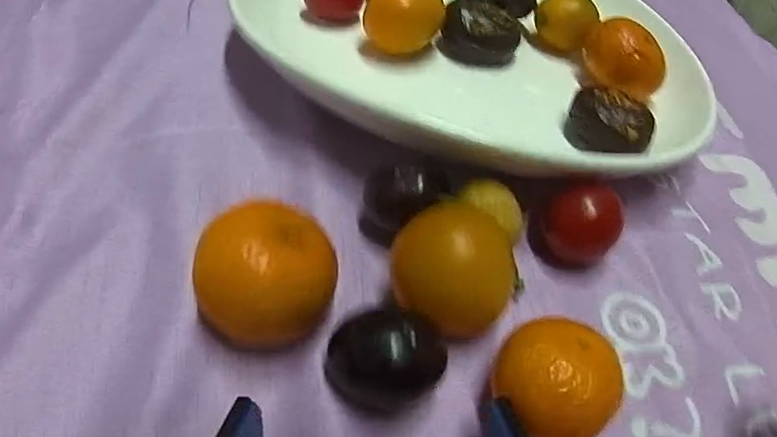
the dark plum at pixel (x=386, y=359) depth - 12 cm
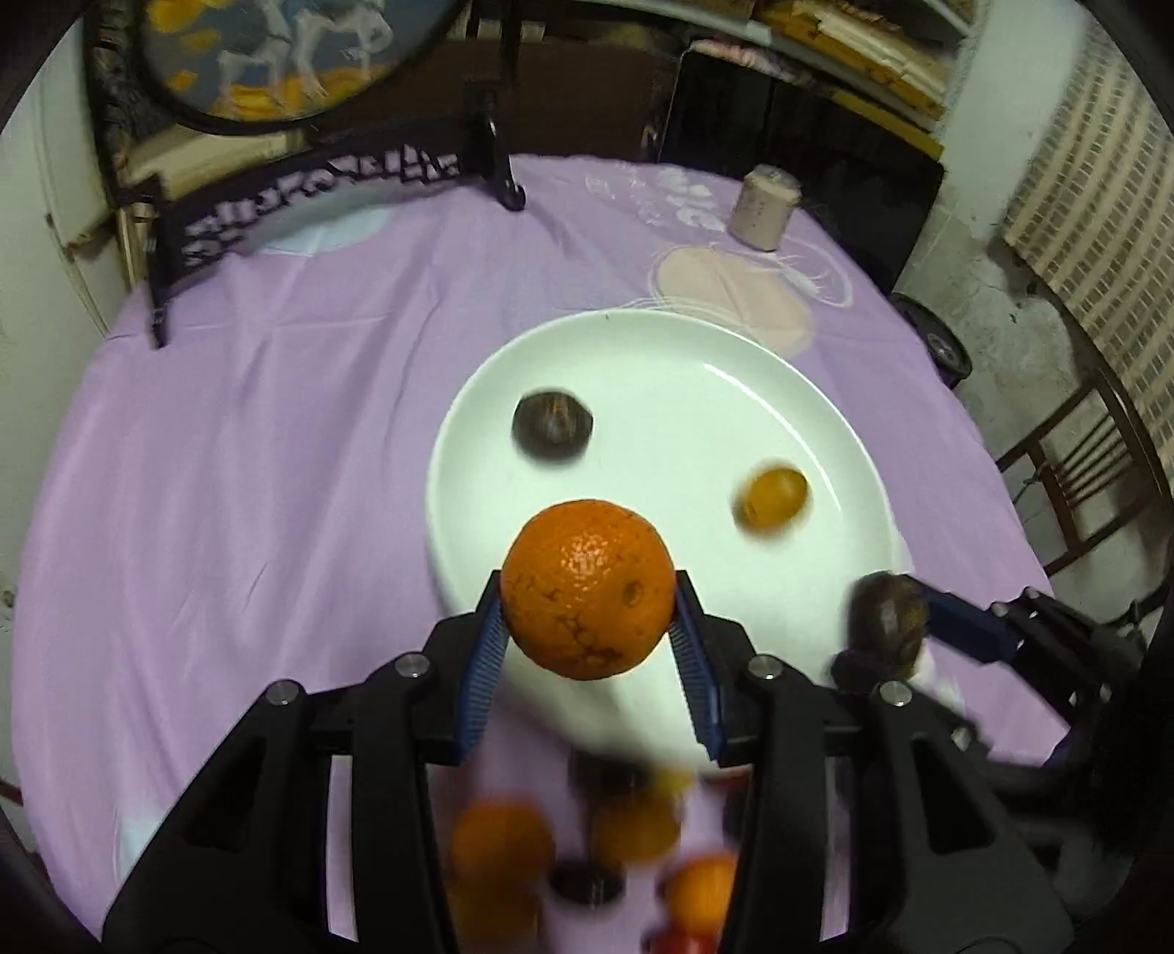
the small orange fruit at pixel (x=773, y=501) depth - 22 cm
